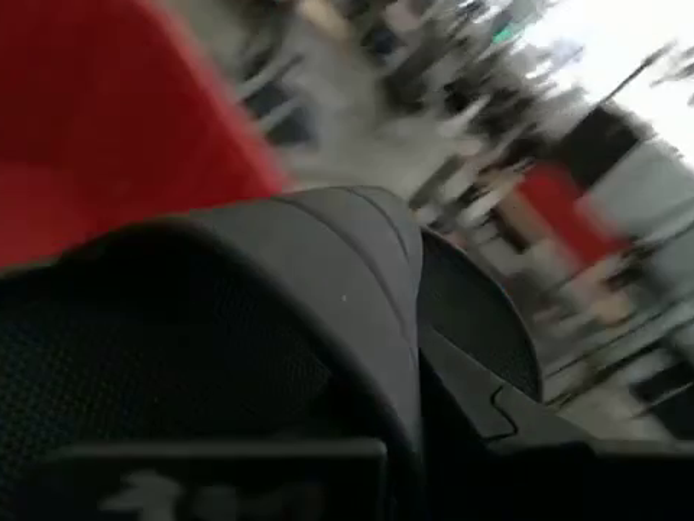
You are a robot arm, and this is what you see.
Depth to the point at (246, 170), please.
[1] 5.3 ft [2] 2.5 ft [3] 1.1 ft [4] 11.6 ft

3

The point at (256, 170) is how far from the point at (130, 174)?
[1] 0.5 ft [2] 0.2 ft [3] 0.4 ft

1

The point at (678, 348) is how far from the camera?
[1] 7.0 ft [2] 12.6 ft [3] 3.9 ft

1

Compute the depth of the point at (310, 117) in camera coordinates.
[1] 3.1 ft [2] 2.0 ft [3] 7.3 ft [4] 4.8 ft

3

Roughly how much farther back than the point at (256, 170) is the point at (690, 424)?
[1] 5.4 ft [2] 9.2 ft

2

